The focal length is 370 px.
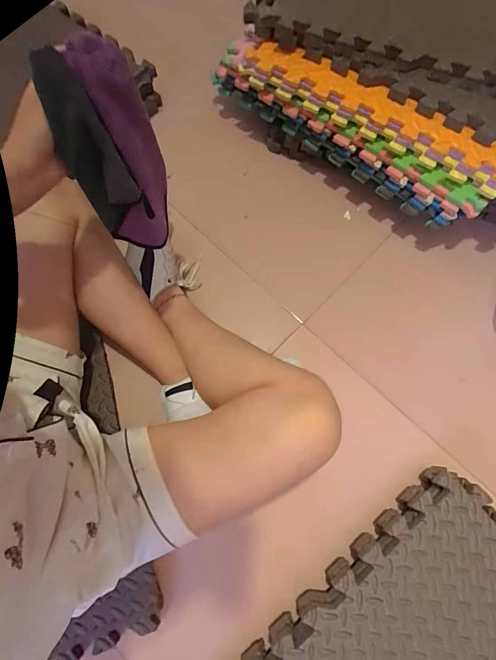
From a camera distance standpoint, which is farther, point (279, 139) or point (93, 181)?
point (279, 139)

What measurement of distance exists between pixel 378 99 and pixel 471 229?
362 mm

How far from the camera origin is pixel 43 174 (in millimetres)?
393

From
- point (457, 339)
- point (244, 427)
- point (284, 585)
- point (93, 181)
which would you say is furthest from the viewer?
point (457, 339)

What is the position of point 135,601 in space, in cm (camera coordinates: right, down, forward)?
(-17.8, 42.9, 59.0)

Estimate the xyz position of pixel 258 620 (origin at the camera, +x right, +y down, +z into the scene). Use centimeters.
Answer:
(1.7, 47.9, 61.6)

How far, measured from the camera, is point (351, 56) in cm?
69.7

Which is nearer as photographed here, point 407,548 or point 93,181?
point 93,181

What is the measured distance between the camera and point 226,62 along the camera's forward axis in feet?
2.618

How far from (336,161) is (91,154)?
58.5 centimetres

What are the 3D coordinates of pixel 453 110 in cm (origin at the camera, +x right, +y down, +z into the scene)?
(37.3, -39.9, 67.9)

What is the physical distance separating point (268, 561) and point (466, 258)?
0.751 meters

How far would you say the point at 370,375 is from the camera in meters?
0.771

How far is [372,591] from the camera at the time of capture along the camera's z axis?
1.828 feet

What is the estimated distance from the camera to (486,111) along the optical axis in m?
0.677

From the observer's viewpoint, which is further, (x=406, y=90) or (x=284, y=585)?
(x=406, y=90)

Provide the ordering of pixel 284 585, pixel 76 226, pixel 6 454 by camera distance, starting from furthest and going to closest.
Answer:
pixel 284 585
pixel 76 226
pixel 6 454

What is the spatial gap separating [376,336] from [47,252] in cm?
63.2

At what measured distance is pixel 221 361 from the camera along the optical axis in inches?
22.25

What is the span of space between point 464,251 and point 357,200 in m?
0.267

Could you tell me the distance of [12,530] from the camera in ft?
0.886

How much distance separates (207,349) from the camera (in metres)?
0.589

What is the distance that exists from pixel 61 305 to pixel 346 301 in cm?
54.4
